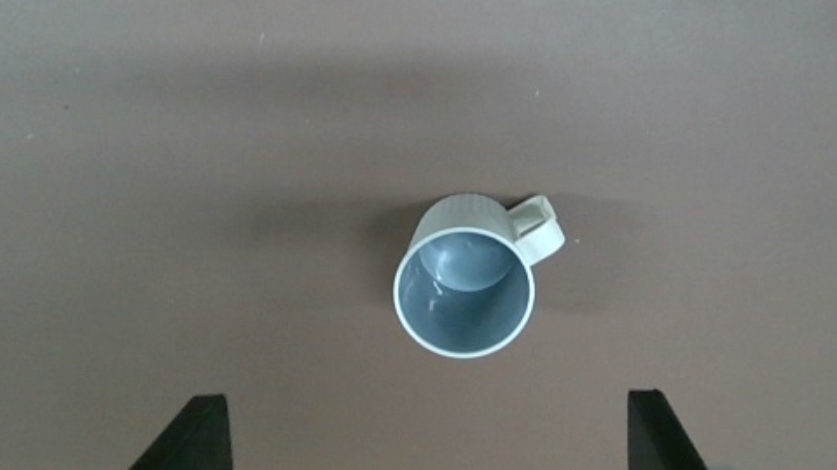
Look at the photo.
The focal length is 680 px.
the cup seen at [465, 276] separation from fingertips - 13 inches
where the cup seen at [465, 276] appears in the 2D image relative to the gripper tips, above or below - above
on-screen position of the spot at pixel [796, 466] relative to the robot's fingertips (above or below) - below
